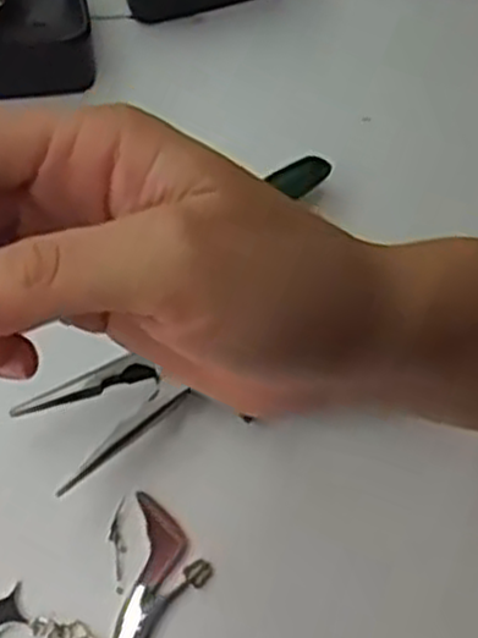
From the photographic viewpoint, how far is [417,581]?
1.025ft

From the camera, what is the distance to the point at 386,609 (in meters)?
0.31

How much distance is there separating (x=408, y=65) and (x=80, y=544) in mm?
293

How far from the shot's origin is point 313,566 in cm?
31.1

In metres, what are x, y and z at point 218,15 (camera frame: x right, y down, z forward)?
(-0.009, -0.145, 0.420)

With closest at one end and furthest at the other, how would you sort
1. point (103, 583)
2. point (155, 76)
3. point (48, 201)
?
point (48, 201) → point (103, 583) → point (155, 76)

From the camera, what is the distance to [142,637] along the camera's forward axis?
294 mm

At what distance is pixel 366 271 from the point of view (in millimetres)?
228

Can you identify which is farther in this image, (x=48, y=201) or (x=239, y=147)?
(x=239, y=147)

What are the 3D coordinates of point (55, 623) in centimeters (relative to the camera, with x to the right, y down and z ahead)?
(-5.8, 9.4, 29.5)

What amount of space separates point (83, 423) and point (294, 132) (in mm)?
213

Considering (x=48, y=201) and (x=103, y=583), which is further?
(x=103, y=583)

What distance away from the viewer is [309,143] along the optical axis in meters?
0.47

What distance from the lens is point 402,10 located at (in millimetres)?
450

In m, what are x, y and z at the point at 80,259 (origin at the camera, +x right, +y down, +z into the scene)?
(-0.034, -0.013, 0.190)

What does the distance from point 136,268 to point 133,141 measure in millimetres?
35

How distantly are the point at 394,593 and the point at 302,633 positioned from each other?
0.106 feet

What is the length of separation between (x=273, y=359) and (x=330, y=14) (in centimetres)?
28.6

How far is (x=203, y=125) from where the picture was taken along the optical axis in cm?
45.1

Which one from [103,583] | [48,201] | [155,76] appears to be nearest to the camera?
[48,201]

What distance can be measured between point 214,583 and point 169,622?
0.061 feet

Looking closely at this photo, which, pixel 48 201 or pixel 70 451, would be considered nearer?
pixel 48 201

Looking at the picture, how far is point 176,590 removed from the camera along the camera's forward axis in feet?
0.99
